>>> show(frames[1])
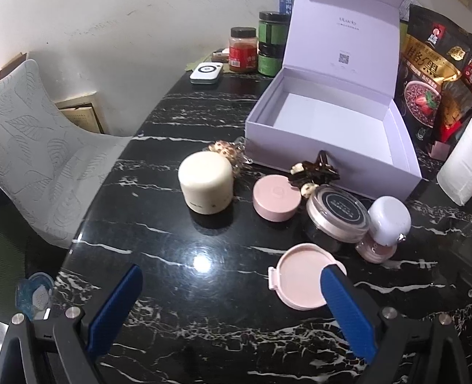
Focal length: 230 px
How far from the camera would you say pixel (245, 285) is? 7.5in
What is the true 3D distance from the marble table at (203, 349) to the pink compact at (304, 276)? 4.2in
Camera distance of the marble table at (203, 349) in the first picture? 6.0in
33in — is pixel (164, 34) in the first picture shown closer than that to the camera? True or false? True
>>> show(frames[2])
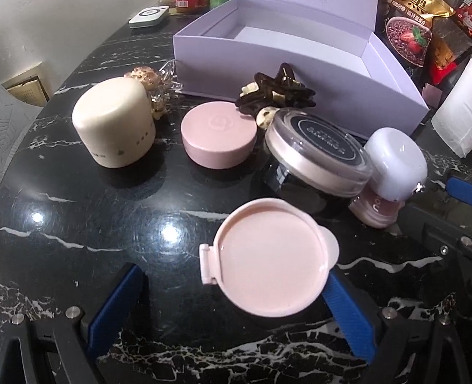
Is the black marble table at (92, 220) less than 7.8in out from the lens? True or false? True
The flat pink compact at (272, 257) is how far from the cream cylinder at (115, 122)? 4.5in
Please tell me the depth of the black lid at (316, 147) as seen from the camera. 4.1in
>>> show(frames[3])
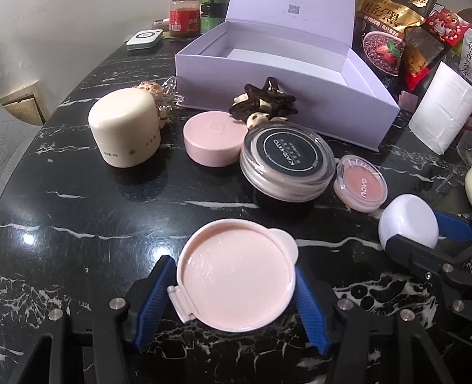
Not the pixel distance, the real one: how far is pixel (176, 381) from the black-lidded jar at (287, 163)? 5.7in
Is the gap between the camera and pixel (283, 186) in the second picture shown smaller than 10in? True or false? True
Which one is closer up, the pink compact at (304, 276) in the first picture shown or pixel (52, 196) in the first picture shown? The pink compact at (304, 276) in the first picture shown
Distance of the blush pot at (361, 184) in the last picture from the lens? 6.5in
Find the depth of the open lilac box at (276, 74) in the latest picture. 6.9in
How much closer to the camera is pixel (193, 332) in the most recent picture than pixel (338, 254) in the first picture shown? 4.1in
